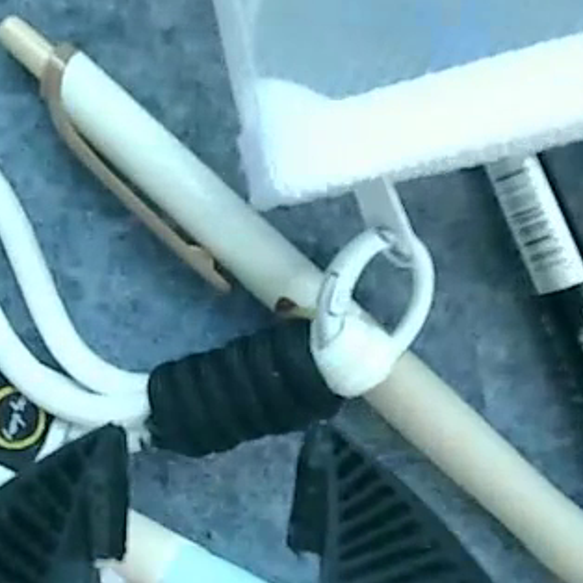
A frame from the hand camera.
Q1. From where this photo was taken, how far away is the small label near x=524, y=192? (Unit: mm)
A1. 130 mm.

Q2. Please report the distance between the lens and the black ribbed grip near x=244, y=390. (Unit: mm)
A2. Its depth is about 143 mm.

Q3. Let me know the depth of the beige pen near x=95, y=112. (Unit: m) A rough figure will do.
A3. The camera is 0.15 m from the beige pen near x=95, y=112.

